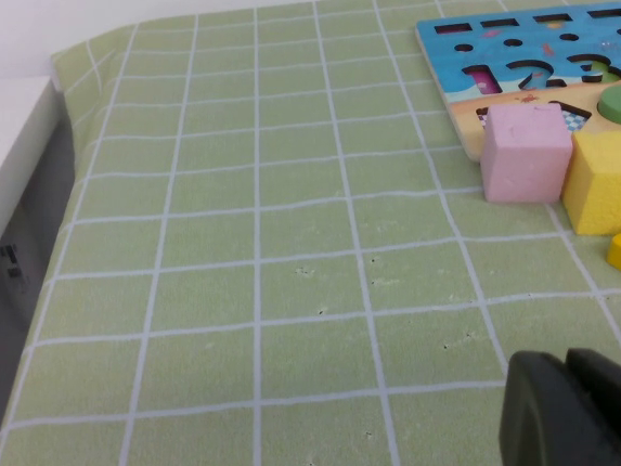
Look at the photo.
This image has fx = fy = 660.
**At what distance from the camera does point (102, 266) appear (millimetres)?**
About 332 millimetres.

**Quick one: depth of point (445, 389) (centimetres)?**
About 26.7 centimetres.

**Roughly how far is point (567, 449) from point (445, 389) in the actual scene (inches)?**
About 7.5 inches.

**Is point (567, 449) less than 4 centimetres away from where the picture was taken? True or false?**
False.

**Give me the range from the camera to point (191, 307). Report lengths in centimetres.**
About 30.8 centimetres.

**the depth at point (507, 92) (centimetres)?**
About 42.5 centimetres.

